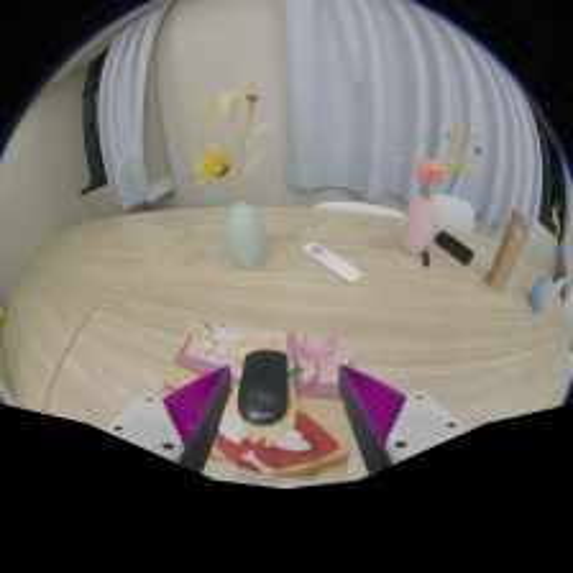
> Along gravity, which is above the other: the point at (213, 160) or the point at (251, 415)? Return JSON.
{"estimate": "point at (213, 160)"}
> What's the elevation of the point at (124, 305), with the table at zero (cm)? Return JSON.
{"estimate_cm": 0.0}
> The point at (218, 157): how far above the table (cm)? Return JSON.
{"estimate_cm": 22.6}
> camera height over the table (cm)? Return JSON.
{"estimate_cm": 27.8}
